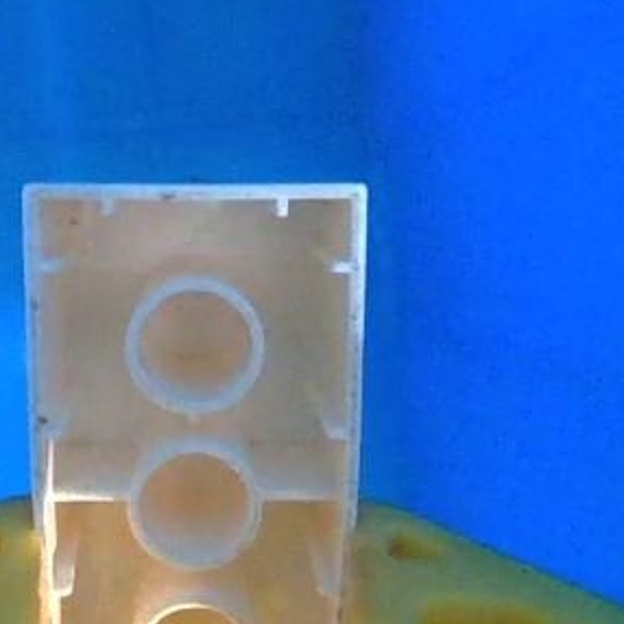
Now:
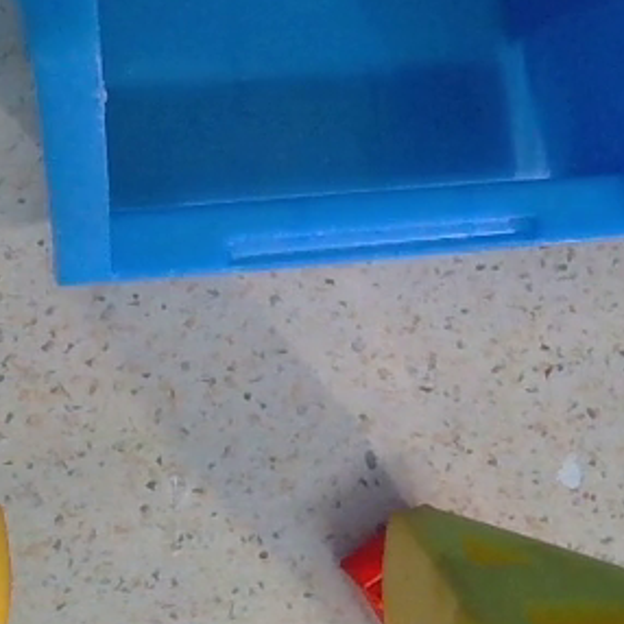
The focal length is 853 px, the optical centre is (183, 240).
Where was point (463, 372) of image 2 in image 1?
out of view
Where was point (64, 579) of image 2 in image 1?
out of view
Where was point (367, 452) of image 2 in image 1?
out of view
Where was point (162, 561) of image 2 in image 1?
out of view
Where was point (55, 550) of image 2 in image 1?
out of view
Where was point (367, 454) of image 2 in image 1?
out of view
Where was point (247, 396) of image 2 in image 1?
out of view
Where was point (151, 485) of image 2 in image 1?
out of view
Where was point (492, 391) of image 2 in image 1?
out of view
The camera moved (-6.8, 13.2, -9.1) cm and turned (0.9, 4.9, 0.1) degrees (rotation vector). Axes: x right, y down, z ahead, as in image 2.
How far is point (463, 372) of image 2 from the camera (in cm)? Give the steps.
Match in image 1: out of view, so can't triangulate
Depth by eye ≈ 25.3 cm
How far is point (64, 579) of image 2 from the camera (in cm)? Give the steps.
Match in image 1: out of view, so can't triangulate
Depth by eye ≈ 23.4 cm
